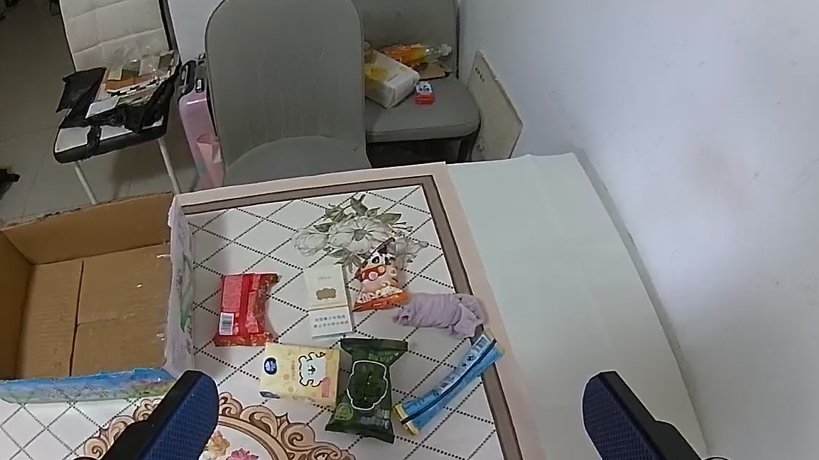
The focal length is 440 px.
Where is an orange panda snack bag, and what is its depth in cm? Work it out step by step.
Location: (381, 275)
Endpoints: (371, 255), (381, 308)
Size in pixels = √((381 − 371)² + (308 − 255)²) = 54 px
Real size ≈ 7.5 cm
Distance = focal length × real size / size in pixels = 440 × 7.5 / 54 = 61.1 cm
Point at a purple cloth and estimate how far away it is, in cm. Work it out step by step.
Location: (457, 313)
Endpoints: (404, 304), (485, 319)
Size in pixels = √((485 − 404)² + (319 − 304)²) = 82 px
Real size ≈ 11.3 cm
Distance = focal length × real size / size in pixels = 440 × 11.3 / 82 = 60.6 cm
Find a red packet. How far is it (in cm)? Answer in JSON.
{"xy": [243, 291], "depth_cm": 57.7}
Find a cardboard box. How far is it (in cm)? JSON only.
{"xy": [85, 304], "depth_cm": 55.4}
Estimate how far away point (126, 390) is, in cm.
45.5
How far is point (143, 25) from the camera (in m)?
1.233
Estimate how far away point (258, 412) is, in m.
0.517
